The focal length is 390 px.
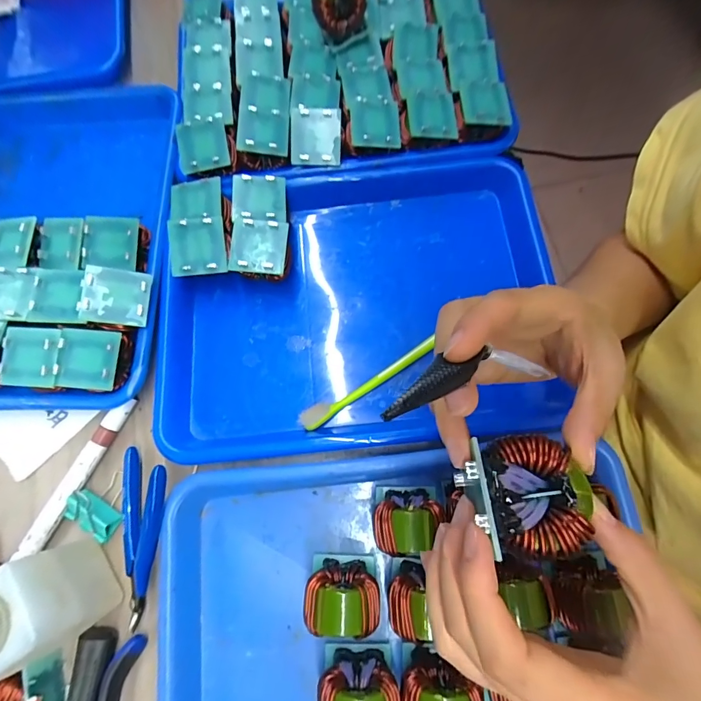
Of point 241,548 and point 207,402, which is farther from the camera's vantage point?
point 207,402

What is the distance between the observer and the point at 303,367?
33.2cm

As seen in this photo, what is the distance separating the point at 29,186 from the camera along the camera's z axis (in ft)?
1.393

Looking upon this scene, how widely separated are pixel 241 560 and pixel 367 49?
0.482m

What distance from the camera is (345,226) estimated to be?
0.373 meters

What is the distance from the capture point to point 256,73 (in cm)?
37.2

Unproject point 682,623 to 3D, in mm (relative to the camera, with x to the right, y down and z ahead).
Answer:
(119, 98, 138)

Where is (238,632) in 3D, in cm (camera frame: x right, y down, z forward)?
(-8.0, 20.2, 27.7)

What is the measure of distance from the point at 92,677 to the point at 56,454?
16.8 centimetres

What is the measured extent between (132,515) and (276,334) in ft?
0.593

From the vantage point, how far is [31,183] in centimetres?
42.5

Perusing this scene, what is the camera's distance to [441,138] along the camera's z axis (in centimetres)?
35.8

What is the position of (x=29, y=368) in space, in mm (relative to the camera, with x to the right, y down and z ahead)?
(-246, 14, 295)

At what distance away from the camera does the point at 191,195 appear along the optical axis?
338 mm

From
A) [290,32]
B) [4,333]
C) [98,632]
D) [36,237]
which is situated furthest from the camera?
[290,32]

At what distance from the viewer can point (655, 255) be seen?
0.950 feet

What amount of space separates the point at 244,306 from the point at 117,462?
0.168 metres

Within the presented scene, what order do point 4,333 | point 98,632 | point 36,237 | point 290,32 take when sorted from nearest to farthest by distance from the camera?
point 98,632 → point 4,333 → point 36,237 → point 290,32

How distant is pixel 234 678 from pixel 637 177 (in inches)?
18.53

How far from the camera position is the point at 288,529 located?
29.5 centimetres

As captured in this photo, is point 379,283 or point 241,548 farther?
point 379,283

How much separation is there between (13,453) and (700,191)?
21.25 inches
